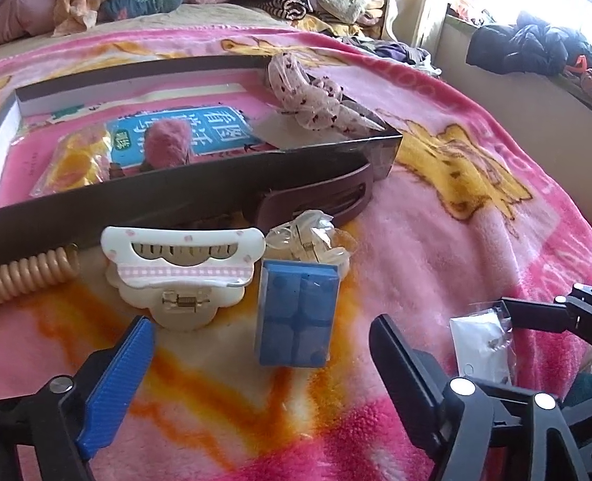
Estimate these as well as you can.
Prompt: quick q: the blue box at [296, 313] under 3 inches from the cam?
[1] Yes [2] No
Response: [2] No

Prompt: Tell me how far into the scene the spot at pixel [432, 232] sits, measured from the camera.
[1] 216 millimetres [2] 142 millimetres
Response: [1] 216 millimetres

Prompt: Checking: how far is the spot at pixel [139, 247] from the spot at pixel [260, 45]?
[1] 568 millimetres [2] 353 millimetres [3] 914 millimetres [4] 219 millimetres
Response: [1] 568 millimetres

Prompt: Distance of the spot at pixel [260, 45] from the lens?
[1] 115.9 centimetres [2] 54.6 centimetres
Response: [2] 54.6 centimetres

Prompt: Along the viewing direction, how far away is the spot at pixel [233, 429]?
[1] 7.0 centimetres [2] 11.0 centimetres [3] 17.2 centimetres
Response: [2] 11.0 centimetres

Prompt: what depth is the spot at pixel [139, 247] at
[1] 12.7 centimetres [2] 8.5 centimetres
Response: [1] 12.7 centimetres

